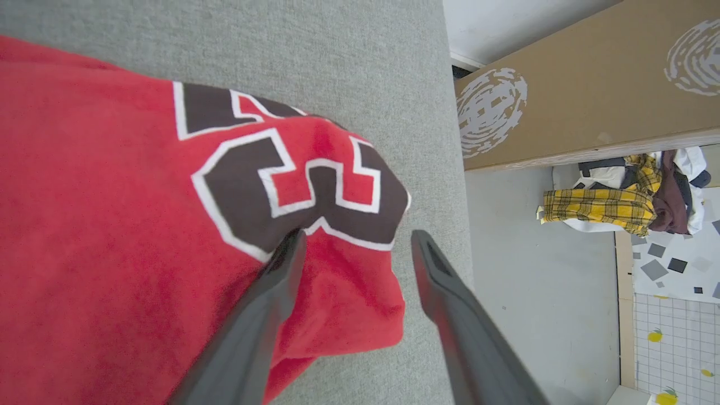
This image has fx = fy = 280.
The direct distance between the brown printed board located at x=585, y=95 and point x=617, y=250 works out to 1.206 m.
The camera depth at the brown printed board located at x=585, y=95 is 0.498 m.
Along the camera's viewing axis, point x=417, y=213 is 0.190 m out.
Point x=589, y=89 lies at roughly 0.493 m from the camera.
The estimated depth of point x=617, y=250 from the camera is 1.276 m.
In the comparison between point x=91, y=60 and point x=234, y=52, the closer to the camera is point x=91, y=60.
The distance from the camera to point x=556, y=26 comes out to 0.581 m.
Looking through the camera, point x=324, y=368 is about 0.137 m away.
